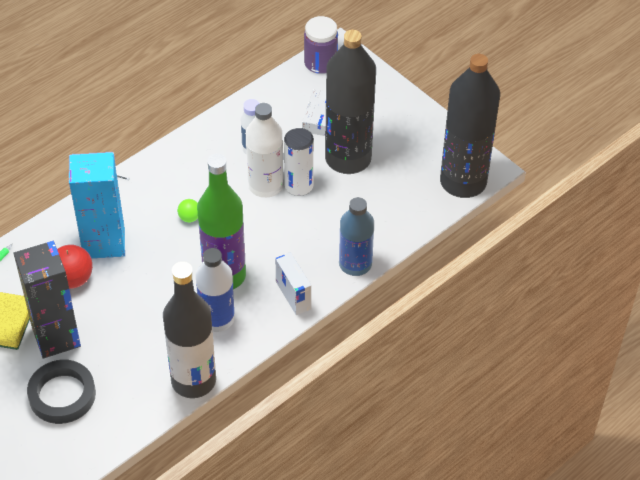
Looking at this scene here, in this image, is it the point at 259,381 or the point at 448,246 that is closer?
the point at 259,381

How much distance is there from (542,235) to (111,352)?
76.6 centimetres

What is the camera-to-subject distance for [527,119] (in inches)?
145.23

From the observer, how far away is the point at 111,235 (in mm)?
2577

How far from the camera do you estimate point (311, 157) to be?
2.649 meters

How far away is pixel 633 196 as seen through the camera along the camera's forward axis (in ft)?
7.842

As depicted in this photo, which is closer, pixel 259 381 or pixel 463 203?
pixel 463 203

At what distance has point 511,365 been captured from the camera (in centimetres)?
248.3

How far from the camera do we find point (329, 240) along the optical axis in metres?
2.654

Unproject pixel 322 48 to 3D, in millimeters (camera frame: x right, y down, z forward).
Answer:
(5, -368, 2851)

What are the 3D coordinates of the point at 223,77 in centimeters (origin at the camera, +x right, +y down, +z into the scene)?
(-24.5, -41.3, 376.9)

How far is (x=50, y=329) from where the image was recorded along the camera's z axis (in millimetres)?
2438

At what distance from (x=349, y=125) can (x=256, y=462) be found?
0.826 meters

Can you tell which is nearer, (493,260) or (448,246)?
(493,260)

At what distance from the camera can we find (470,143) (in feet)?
8.536

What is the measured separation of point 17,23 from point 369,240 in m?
1.703

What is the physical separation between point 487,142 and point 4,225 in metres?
1.344
